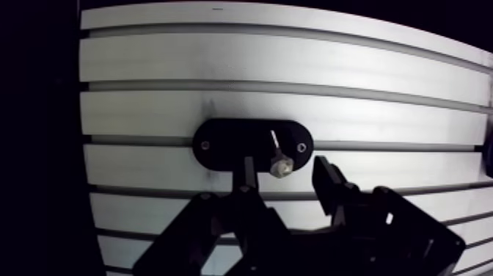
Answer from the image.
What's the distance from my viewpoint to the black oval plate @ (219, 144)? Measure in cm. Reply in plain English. I'd estimate 23.3 centimeters.
